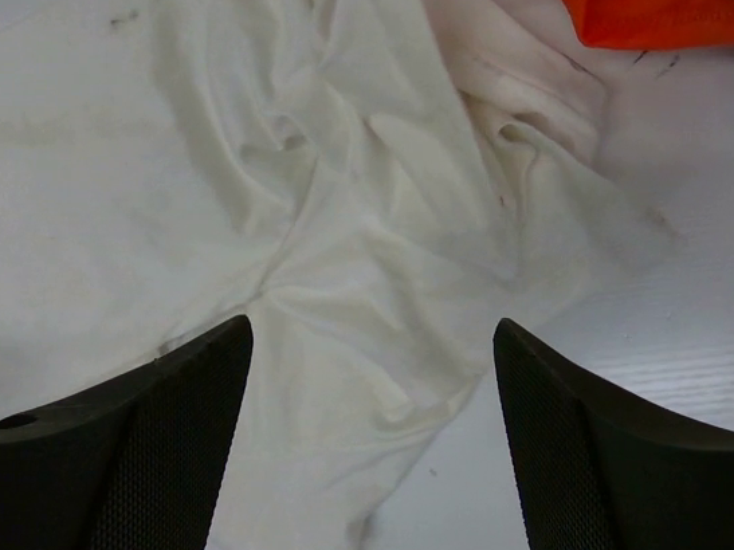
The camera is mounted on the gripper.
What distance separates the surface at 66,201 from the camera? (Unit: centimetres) 29.4
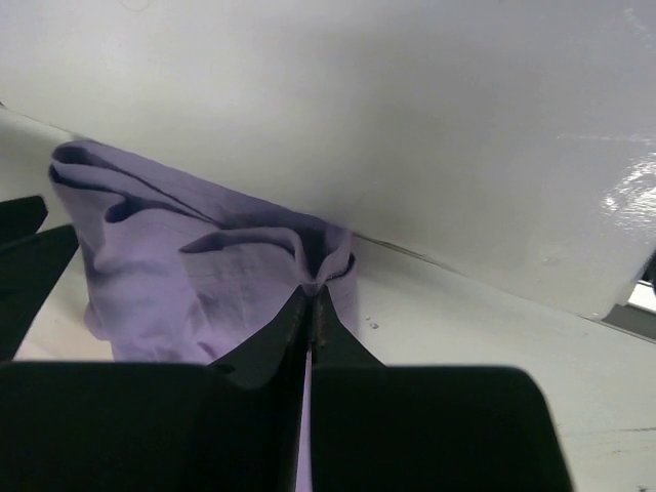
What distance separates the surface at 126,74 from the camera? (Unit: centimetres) 16.4
